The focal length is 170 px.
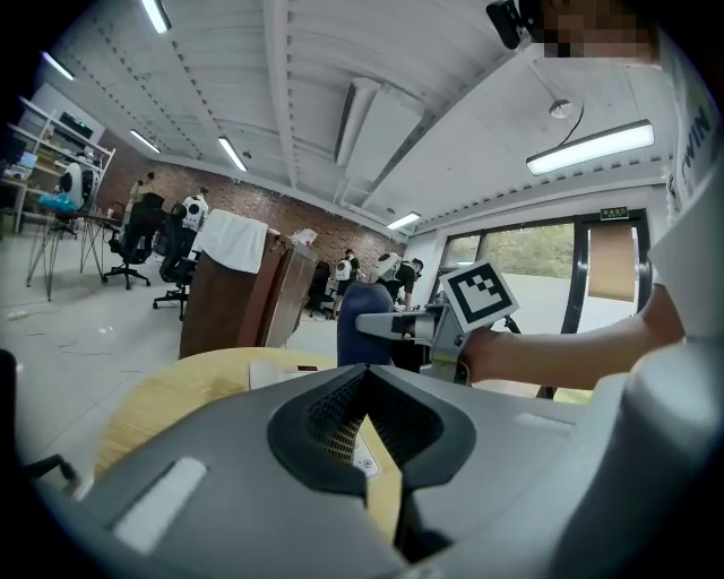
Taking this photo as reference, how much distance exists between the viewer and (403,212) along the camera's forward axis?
3.88 metres

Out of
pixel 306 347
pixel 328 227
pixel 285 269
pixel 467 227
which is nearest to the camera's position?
pixel 285 269

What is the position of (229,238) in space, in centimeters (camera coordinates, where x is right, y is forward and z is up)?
(-60.9, 63.9, 20.8)

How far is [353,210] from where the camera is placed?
419.4 centimetres

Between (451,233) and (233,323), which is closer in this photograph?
(233,323)

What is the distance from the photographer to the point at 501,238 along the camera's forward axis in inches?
94.80

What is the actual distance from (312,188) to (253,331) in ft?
13.57

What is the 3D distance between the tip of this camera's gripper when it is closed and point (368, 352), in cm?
11.3

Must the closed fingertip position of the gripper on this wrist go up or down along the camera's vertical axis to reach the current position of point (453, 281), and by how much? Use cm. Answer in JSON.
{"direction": "up", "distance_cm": 5.7}

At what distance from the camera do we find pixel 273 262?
848 millimetres

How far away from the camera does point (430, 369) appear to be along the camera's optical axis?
0.555ft

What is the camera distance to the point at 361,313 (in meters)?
0.24

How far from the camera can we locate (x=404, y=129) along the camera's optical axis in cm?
137.3

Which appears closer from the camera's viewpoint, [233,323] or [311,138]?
[233,323]

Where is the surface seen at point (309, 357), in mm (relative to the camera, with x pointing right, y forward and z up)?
(-160, 463, -216)

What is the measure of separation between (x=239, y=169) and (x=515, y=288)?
6.24 metres

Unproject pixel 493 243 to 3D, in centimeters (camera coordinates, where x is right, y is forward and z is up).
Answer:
(228.3, 254.3, 71.3)

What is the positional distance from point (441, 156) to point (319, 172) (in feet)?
8.03

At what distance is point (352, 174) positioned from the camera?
2.49 m

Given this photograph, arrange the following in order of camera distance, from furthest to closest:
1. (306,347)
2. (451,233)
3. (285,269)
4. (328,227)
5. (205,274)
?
1. (328,227)
2. (451,233)
3. (306,347)
4. (285,269)
5. (205,274)

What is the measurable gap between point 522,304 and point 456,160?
218.7 cm

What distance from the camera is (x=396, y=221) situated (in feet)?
11.42

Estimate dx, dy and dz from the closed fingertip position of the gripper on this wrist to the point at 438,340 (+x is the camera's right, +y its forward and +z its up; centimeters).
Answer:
(6.7, 4.9, -0.4)

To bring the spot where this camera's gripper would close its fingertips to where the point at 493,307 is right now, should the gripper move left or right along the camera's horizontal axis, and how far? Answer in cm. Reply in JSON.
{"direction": "right", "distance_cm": 11.6}

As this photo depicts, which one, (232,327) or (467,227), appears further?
(467,227)

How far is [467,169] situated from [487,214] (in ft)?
3.03

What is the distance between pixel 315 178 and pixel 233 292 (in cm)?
369.8
